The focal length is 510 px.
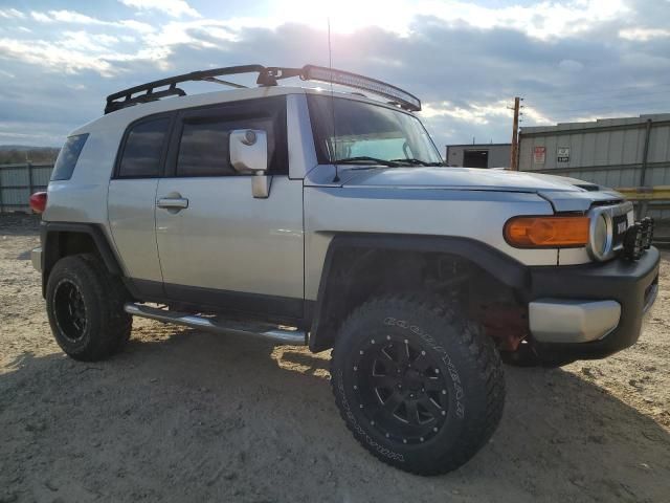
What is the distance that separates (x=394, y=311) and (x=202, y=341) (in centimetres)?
282

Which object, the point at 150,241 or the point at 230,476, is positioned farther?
the point at 150,241

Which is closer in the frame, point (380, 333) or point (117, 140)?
point (380, 333)

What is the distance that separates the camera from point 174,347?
4730 millimetres

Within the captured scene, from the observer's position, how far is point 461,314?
8.43 feet

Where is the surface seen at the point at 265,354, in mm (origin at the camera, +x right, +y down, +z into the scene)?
(-620, 918, 4512)

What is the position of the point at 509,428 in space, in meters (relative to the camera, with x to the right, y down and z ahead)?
(1.10, 1.12, 3.21)

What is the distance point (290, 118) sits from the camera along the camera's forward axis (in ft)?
10.3

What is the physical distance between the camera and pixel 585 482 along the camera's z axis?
104 inches

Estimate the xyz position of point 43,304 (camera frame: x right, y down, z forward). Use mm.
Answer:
(-3606, 654, 6266)

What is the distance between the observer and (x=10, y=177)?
77.3ft

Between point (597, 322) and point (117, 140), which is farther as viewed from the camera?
point (117, 140)

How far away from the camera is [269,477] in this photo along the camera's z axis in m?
2.67

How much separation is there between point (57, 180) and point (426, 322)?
145 inches

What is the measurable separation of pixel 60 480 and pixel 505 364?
3.26 m

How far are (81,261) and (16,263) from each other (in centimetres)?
694

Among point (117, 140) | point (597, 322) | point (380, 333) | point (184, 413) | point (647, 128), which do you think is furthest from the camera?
point (647, 128)

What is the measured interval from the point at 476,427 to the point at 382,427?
20.9 inches

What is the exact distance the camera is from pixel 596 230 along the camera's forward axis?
2451 millimetres

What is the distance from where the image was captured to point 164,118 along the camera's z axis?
384cm

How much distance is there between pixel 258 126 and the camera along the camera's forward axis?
3320 mm

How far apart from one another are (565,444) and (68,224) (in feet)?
13.4

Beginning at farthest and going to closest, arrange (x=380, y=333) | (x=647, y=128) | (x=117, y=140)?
(x=647, y=128) → (x=117, y=140) → (x=380, y=333)
